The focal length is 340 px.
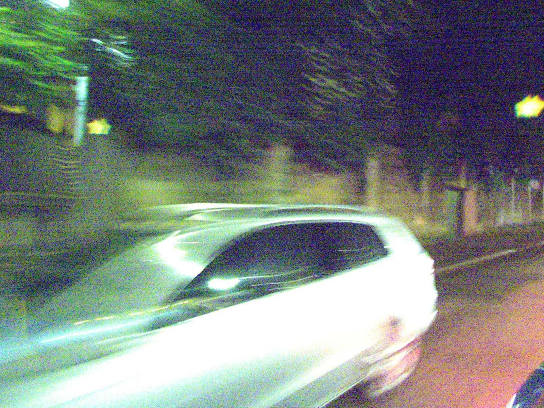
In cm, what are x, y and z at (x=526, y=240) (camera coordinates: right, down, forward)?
(1047, 143, 1374)

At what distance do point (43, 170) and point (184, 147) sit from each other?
12.9 ft

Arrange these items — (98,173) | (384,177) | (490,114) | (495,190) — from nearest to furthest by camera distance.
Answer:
(98,173) → (384,177) → (490,114) → (495,190)

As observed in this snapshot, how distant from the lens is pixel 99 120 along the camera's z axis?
521cm

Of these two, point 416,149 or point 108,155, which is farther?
point 416,149

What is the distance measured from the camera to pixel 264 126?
20.9 ft

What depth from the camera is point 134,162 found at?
5556 millimetres

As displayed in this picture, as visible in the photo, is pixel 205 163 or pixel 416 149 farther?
pixel 416 149

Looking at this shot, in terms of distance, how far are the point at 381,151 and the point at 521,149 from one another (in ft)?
43.3

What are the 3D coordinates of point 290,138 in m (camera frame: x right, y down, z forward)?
(0.39, -1.37, 7.29)

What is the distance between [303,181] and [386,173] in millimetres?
3572

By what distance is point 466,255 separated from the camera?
9310 mm

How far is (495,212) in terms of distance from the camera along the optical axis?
1649 cm

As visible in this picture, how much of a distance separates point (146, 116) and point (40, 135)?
12.8 ft

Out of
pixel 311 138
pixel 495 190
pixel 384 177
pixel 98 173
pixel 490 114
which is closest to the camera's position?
pixel 98 173

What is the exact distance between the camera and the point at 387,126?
9.79 meters

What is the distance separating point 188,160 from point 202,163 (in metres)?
0.27

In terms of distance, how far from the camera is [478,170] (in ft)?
66.6

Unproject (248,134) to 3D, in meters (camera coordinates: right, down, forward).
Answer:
(-0.47, -1.31, 6.65)

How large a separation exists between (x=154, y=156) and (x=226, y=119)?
137cm

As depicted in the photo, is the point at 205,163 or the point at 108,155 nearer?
the point at 108,155

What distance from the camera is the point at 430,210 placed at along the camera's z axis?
12.1m

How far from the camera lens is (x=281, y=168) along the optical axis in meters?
7.52
